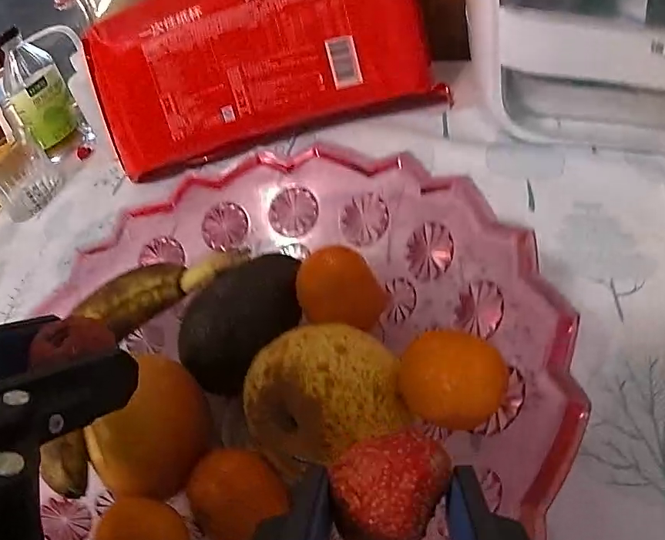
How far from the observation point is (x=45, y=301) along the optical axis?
0.777 feet

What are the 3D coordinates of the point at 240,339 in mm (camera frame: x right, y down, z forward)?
(-42, 31, 210)

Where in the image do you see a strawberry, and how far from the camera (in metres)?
[392, 493], 0.093 metres

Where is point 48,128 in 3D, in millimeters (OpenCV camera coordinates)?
(-362, -195, 503)

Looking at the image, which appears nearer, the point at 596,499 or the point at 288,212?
the point at 596,499

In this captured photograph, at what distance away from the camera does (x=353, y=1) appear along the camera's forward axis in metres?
0.34

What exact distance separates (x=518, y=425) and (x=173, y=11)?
0.38 metres

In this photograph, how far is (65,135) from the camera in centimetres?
52.3

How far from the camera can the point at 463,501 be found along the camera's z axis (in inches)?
3.58

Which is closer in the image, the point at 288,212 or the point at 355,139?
the point at 288,212

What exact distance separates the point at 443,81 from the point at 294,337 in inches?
13.49

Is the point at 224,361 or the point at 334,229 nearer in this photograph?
the point at 224,361

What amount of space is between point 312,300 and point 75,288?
14.5 centimetres

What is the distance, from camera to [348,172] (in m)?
0.25

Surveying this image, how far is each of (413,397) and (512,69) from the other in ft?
0.80

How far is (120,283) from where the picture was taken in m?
0.23

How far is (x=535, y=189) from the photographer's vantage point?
303mm

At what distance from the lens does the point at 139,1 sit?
323 mm
